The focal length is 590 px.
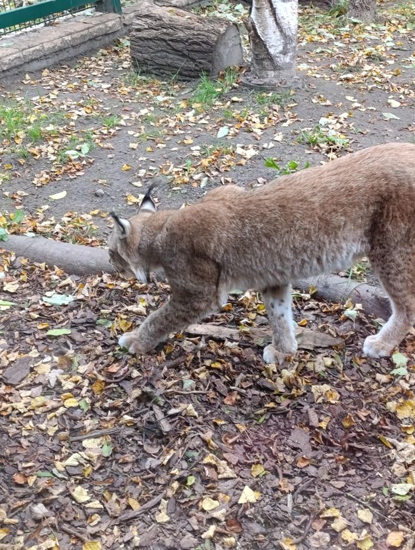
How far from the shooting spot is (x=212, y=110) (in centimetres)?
785

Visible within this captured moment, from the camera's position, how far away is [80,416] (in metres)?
3.85

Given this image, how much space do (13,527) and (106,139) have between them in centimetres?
528

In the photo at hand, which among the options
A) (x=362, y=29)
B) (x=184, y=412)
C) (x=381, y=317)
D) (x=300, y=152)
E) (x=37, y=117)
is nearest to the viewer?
(x=184, y=412)

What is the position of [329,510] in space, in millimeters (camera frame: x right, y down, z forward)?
(653, 1270, 3191)

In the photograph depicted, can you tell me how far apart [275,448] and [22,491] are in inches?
58.5

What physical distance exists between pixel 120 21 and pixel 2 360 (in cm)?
852

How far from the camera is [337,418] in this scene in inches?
150

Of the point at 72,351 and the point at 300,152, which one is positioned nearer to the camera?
the point at 72,351

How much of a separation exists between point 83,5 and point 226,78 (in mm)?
4162

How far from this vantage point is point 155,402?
3.92 m

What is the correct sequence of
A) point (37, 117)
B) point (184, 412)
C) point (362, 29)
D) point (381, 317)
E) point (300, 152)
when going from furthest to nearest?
point (362, 29) > point (37, 117) > point (300, 152) > point (381, 317) > point (184, 412)

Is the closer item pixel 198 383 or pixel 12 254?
pixel 198 383

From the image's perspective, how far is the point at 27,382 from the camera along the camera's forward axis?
13.4ft

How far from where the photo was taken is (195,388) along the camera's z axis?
13.3 ft

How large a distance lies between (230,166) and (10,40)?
5.31 meters

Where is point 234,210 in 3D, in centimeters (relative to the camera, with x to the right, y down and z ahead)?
(18, -44, 405)

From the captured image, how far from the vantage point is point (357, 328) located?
4.63 meters

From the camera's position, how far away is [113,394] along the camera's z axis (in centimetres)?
402

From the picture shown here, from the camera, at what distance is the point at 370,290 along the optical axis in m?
4.71

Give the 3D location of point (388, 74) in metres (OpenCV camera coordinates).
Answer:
(2.69, -2.98, 8.83)

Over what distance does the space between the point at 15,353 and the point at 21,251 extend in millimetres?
1377
